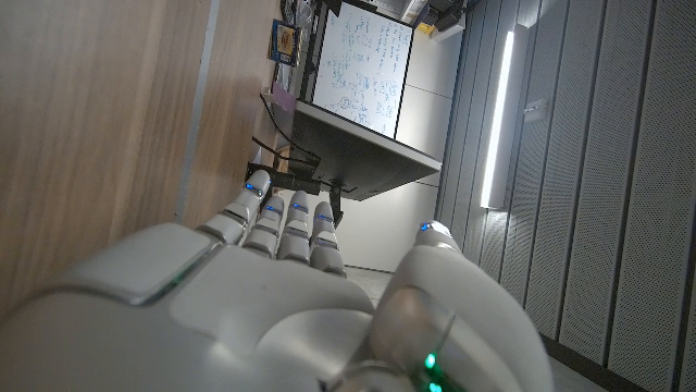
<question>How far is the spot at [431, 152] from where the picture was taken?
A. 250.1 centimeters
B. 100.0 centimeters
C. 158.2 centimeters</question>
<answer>A</answer>
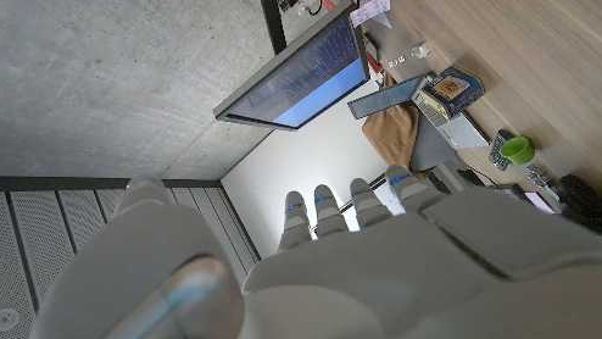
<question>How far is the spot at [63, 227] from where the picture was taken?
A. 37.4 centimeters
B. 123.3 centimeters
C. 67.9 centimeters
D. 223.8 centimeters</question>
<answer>B</answer>
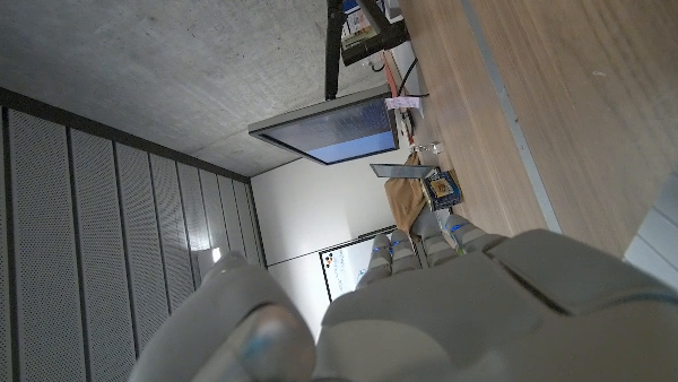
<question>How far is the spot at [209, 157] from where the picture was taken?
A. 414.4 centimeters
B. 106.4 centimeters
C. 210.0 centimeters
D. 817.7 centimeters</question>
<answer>C</answer>
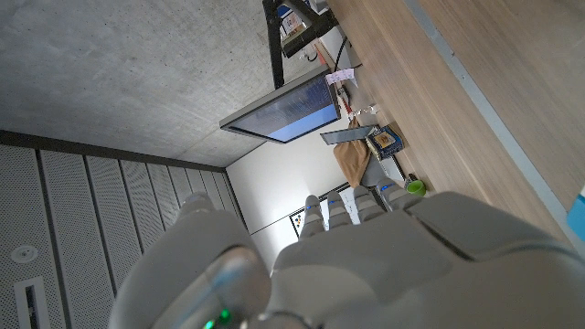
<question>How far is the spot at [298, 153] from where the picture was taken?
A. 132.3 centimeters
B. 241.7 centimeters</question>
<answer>B</answer>
